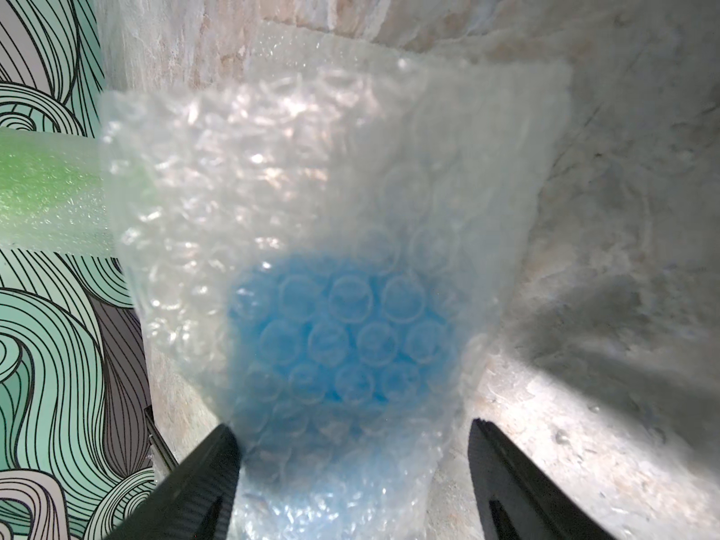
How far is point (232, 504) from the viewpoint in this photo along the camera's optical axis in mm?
93

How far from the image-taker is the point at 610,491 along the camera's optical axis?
0.10 meters

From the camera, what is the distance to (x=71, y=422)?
517 mm

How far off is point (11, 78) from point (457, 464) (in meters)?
0.70

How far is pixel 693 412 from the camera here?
3.38 inches

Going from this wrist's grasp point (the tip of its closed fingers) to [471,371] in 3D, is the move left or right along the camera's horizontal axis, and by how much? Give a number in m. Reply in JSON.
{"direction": "right", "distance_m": 0.047}

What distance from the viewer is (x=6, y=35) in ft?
1.32

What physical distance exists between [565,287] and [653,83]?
0.06 m

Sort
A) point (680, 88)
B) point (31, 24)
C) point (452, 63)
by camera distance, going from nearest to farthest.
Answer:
point (680, 88) < point (452, 63) < point (31, 24)

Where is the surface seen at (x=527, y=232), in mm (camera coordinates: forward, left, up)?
(104, -56, 12)

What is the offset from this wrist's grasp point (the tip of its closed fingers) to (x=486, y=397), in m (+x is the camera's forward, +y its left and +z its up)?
(0.027, -0.052, 0.003)

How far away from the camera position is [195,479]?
0.07 meters

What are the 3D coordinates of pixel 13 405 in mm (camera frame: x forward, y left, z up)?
(458, 545, -198)

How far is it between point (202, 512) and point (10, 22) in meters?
0.68

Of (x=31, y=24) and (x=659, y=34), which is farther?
(x=31, y=24)

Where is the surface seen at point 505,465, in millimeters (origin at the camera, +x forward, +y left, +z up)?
(78, -36, -46)

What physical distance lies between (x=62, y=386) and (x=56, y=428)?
0.07 m

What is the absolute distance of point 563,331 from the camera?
102mm

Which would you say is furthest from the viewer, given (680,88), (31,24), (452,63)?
(31,24)

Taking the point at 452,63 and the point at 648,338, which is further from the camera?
the point at 452,63

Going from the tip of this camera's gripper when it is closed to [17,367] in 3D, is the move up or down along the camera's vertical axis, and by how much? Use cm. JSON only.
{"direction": "down", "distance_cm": 9.2}

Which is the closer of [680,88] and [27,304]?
[680,88]

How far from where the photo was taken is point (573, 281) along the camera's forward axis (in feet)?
0.32

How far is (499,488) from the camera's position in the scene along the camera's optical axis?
0.269ft

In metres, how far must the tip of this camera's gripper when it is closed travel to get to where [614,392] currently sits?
0.08

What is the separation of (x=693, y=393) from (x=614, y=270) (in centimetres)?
3.5

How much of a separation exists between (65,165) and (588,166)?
0.44m
